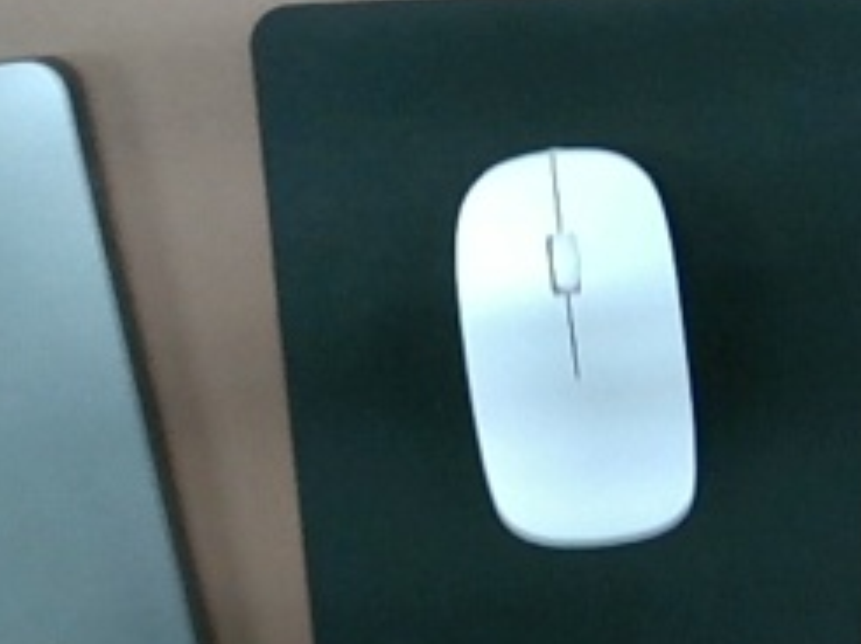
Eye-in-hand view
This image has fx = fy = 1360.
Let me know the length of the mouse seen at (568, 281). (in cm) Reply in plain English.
The estimated length of the mouse seen at (568, 281) is 11.3 centimeters.
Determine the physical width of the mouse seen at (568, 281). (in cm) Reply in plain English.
The width across the mouse seen at (568, 281) works out to 5.7 centimeters.
